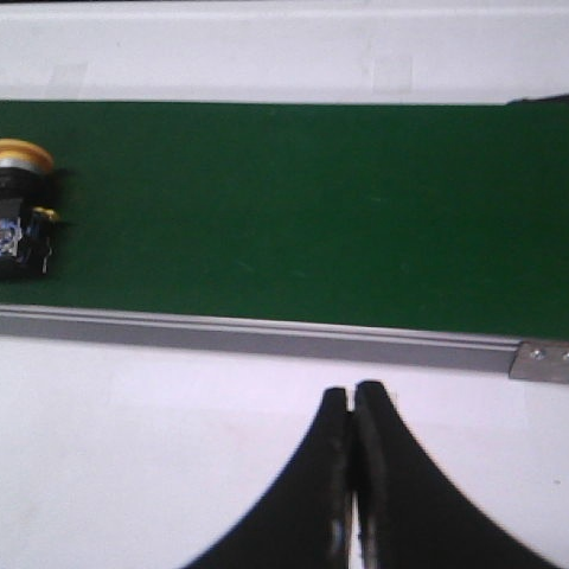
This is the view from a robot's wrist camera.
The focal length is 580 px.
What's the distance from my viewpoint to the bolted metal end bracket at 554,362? The camera is 31.0 centimeters from the bolted metal end bracket at 554,362.
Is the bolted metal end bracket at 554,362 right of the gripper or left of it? The answer is right.
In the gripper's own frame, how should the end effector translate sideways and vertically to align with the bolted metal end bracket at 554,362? The sideways and vertical offset from the gripper's axis to the bolted metal end bracket at 554,362 is 10.5 centimeters to the right and 8.3 centimeters down.
